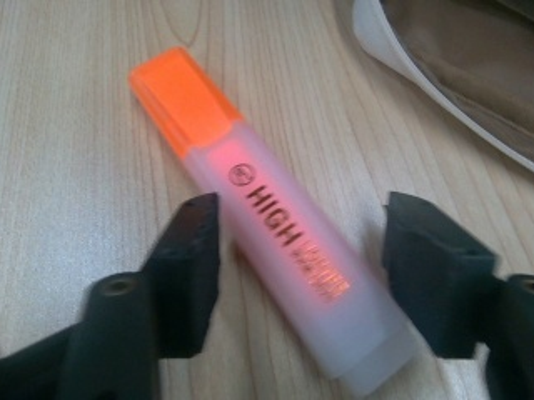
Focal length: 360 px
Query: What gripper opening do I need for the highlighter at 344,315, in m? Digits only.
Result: 0.024
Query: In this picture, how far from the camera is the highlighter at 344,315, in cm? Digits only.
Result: 9.3
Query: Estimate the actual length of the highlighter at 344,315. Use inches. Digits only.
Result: 4.9
